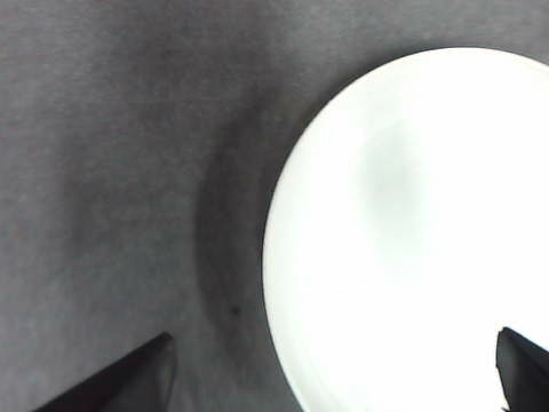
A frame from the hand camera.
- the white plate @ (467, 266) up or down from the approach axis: Down.
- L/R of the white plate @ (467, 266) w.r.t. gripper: Right.
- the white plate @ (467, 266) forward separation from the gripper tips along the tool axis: 0.126 m.
